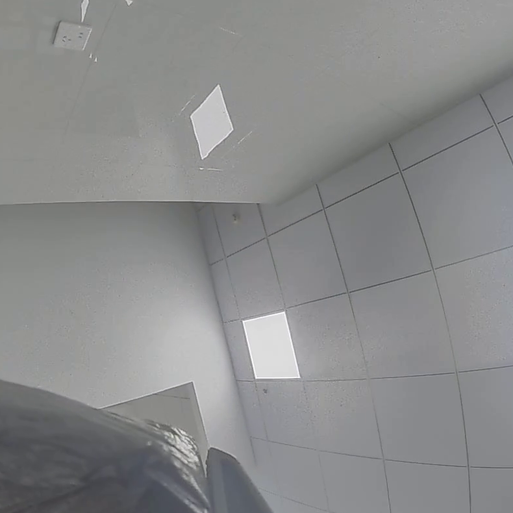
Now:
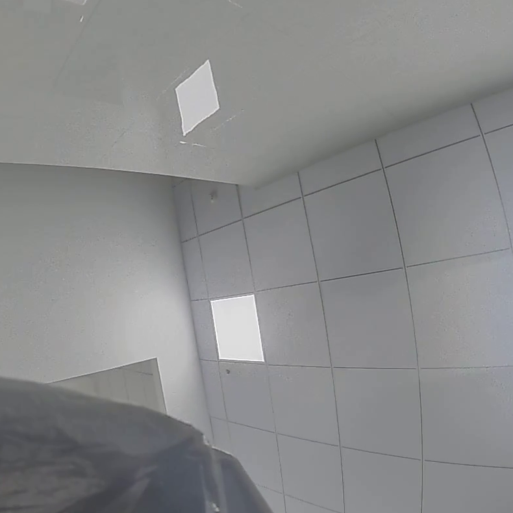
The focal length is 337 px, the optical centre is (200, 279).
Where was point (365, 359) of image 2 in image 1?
[402, 367]
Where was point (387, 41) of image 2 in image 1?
[383, 44]
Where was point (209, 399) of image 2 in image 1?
[248, 420]
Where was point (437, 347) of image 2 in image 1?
[474, 348]
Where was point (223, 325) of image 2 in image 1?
[257, 345]
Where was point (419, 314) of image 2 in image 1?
[453, 316]
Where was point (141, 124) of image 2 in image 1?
[155, 155]
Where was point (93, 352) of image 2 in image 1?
[129, 380]
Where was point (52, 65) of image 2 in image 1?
[63, 109]
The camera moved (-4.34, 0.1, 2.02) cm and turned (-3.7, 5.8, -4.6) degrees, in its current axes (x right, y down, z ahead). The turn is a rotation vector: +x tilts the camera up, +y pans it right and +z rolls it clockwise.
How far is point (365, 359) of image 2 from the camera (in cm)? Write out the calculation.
Match in image 1: (402, 367)
Lens distortion: too large to triangulate
Estimated depth ≈ 195.1 cm
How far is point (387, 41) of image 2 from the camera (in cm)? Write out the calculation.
Match in image 1: (383, 44)
Lens distortion: too large to triangulate
Estimated depth ≈ 96.0 cm
